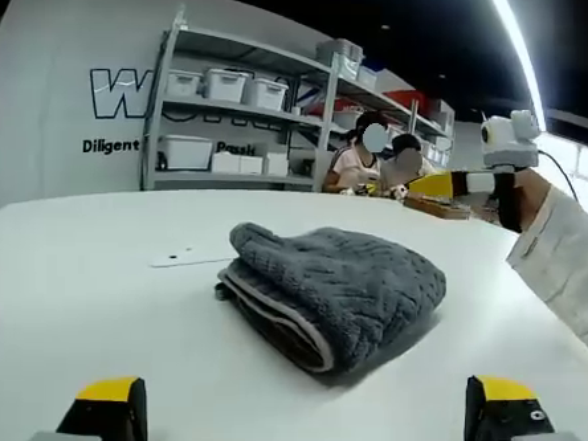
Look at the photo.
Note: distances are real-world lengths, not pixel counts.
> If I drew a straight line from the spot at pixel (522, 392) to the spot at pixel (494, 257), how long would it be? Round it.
71 cm
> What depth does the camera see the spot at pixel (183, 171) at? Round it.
204 cm
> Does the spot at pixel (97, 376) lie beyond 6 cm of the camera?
yes
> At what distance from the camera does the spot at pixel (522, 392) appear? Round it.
6 cm
